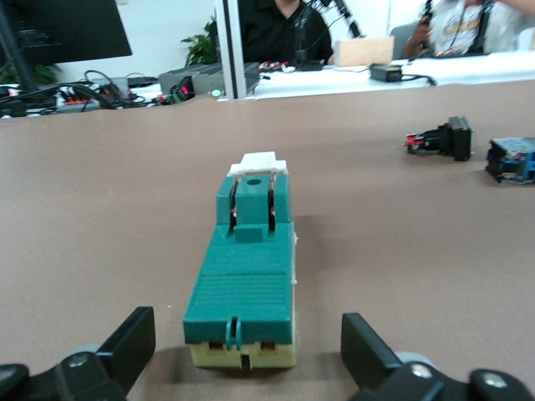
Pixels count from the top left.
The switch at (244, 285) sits 3.7 centimeters from the gripper's fingertips.
